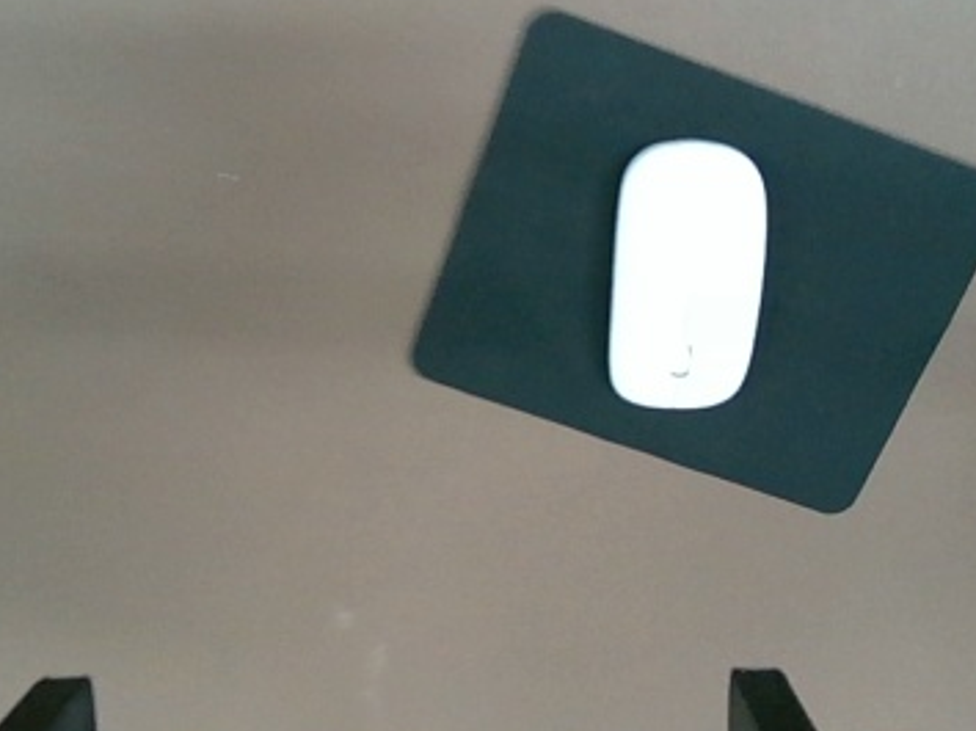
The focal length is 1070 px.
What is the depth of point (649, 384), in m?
0.441
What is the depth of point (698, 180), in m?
0.415
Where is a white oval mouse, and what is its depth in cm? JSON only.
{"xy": [687, 255], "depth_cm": 41.8}
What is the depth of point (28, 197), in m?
0.441
